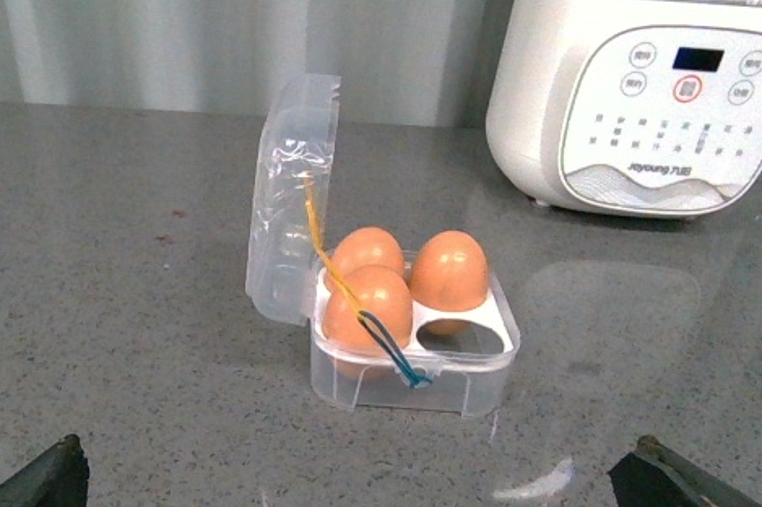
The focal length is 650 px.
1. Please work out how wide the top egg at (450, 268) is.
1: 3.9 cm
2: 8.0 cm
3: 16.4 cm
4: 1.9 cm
1
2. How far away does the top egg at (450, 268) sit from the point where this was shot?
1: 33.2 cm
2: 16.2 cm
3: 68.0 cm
1
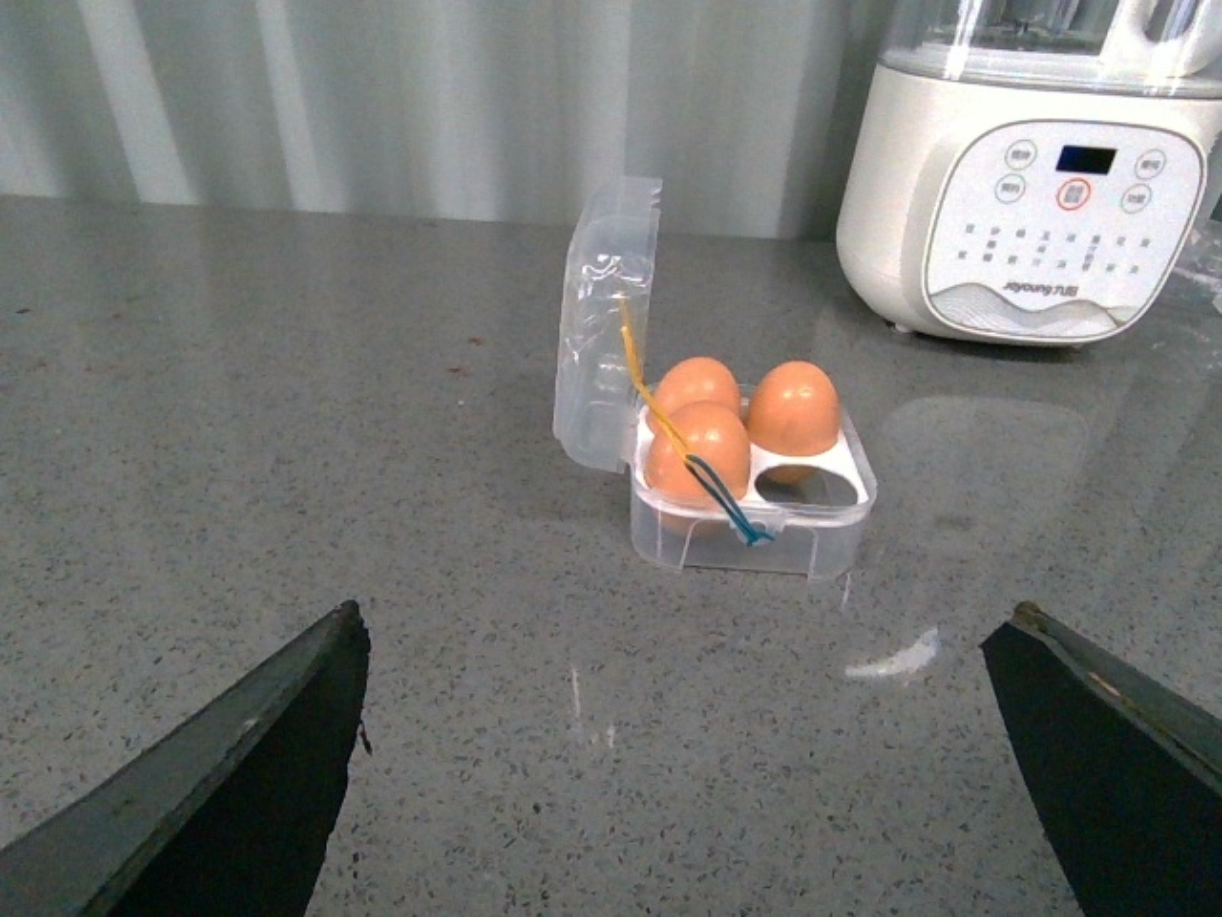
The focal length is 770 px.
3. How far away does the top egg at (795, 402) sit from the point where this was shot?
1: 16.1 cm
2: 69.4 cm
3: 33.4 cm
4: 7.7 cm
3
